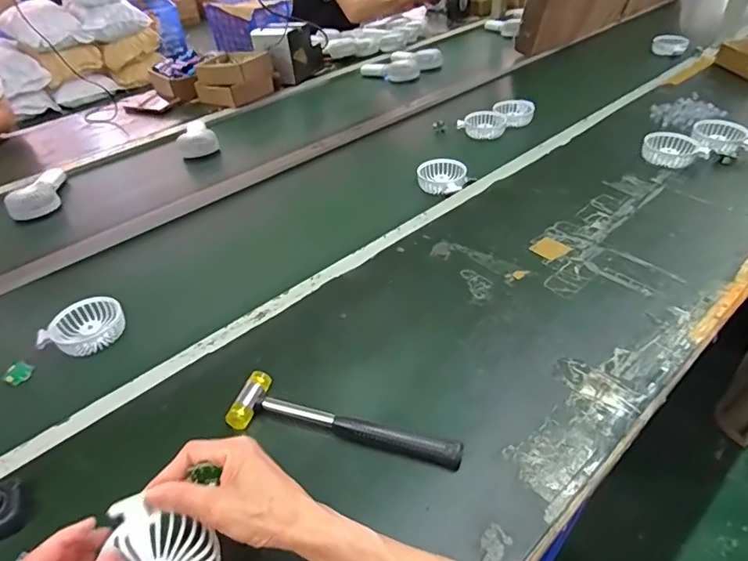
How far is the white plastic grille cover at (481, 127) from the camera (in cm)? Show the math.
Edge pixels: (456, 125), (507, 125)
Actual size ~ 11.2 cm
Apparent size = 507 - 456 = 51 px
Focal length ~ 500 px
Depth = focal length * actual size / apparent size = 500 * 11.2 / 51 = 109.8 cm
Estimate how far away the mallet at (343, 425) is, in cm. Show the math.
Edge pixels: (231, 403), (463, 446)
Actual size ~ 24.1 cm
Apparent size = sqrt((463 - 231)**2 + (446 - 403)**2) = 236 px
Depth = focal length * actual size / apparent size = 500 * 24.1 / 236 = 51.1 cm
